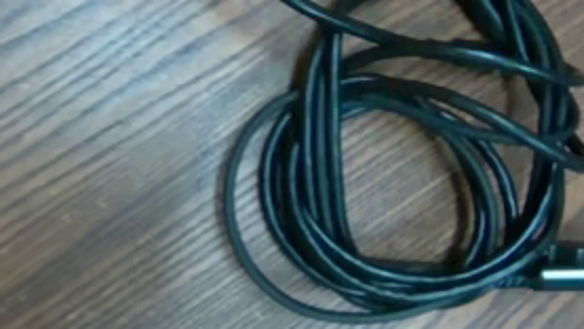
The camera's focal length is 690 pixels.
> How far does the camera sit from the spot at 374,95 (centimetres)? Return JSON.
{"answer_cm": 24.4}
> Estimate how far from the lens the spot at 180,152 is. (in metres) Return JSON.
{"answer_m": 0.238}
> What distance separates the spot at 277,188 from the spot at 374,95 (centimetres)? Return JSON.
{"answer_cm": 4.6}
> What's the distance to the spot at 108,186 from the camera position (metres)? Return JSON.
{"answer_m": 0.231}
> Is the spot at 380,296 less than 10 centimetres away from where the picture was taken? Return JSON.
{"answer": false}
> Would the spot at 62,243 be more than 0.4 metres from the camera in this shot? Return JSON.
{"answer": false}
